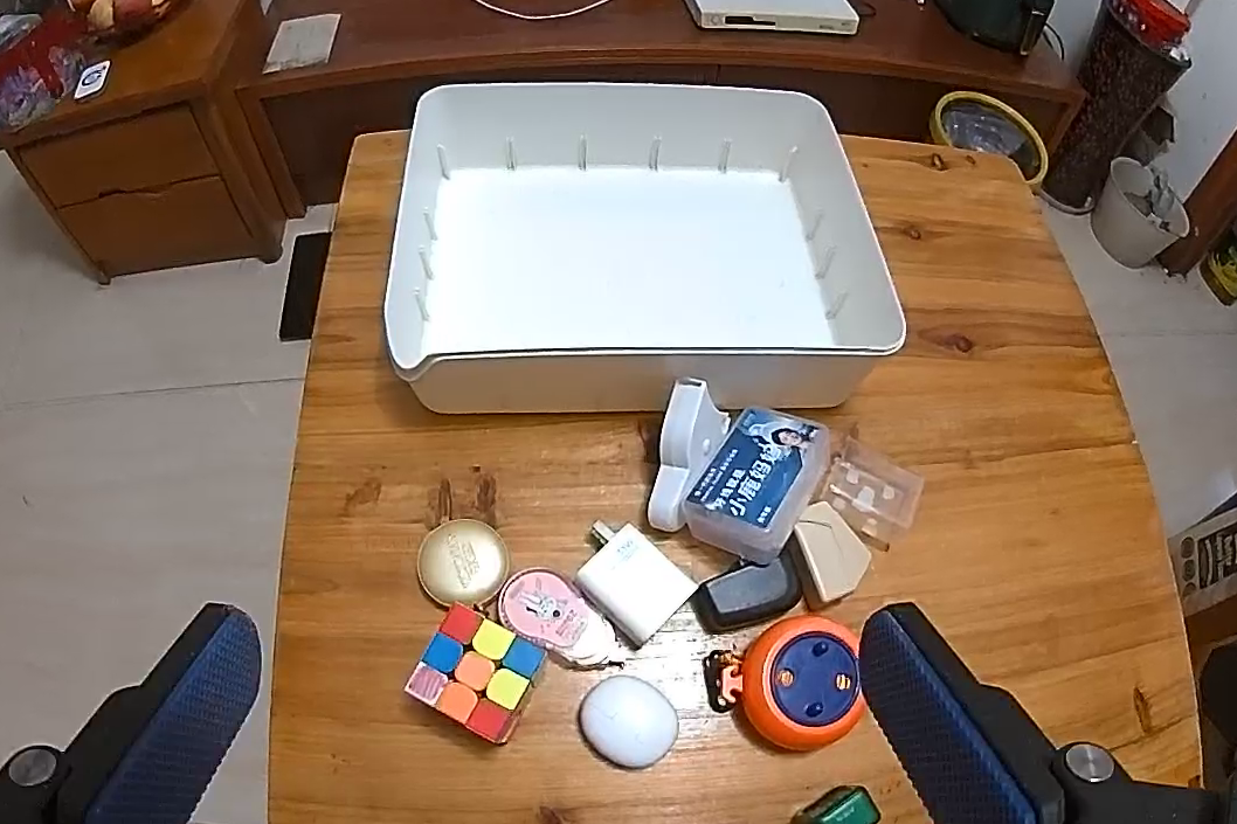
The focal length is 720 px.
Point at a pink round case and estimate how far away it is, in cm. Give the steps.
Pixel: (543, 607)
Edges: (509, 582), (611, 656)
Apparent span = √((611 - 509)² + (656 - 582)²) = 126 px
Physical span ≈ 7.1 cm
Depth = focal length · physical span / apparent span = 720 · 7.1 / 126 = 40.6 cm
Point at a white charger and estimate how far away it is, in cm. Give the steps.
Pixel: (636, 580)
Edges: (601, 551), (669, 619)
Apparent span = √((669 - 601)² + (619 - 551)²) = 96 px
Physical span ≈ 5.3 cm
Depth = focal length · physical span / apparent span = 720 · 5.3 / 96 = 39.8 cm
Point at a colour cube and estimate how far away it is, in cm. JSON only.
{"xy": [478, 671], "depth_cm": 33.7}
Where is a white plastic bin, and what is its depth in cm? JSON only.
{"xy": [634, 233], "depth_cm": 53.3}
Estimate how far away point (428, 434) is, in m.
0.457
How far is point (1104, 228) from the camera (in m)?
1.365
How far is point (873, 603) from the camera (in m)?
0.402
